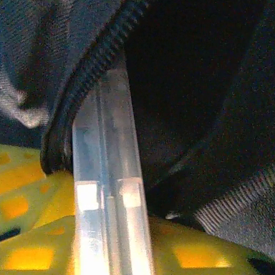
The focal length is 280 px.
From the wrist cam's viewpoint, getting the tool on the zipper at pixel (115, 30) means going up.
